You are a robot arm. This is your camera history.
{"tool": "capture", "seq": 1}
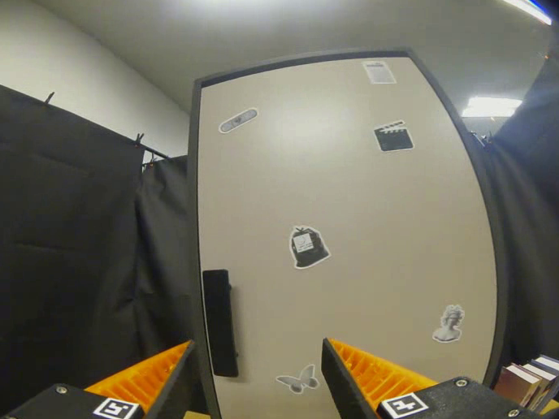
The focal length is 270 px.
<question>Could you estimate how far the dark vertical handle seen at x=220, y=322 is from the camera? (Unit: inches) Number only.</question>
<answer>9.7</answer>
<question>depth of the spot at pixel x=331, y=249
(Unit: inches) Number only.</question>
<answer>10.6</answer>
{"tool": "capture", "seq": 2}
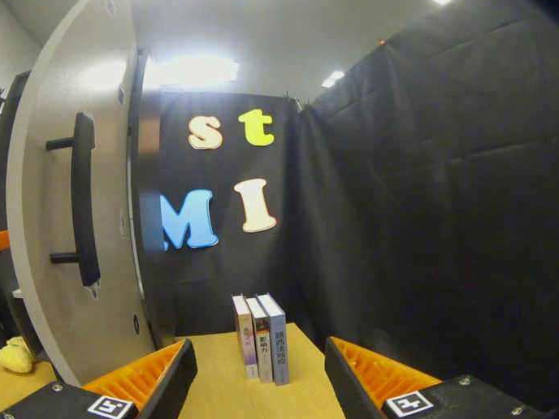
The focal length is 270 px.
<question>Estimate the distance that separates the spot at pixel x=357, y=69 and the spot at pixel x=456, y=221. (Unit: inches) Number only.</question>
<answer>31.6</answer>
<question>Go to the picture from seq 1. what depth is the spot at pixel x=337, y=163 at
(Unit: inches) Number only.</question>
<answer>11.7</answer>
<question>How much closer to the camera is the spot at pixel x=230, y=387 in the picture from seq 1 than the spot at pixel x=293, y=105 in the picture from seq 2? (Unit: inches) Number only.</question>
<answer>50.1</answer>
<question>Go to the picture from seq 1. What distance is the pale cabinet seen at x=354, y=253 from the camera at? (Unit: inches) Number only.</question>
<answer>10.3</answer>
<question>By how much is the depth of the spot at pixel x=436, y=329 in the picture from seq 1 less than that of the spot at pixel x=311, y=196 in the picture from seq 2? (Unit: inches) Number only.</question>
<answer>40.6</answer>
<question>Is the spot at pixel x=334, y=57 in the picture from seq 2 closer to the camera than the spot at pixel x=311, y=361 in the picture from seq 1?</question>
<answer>no</answer>
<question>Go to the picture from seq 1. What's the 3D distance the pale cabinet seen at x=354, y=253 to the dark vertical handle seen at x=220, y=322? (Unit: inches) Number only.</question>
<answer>6.5</answer>
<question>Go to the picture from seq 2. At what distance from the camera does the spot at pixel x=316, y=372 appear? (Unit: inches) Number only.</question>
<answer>20.8</answer>
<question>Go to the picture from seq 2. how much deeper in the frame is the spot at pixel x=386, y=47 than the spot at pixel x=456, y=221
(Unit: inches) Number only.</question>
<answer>6.0</answer>
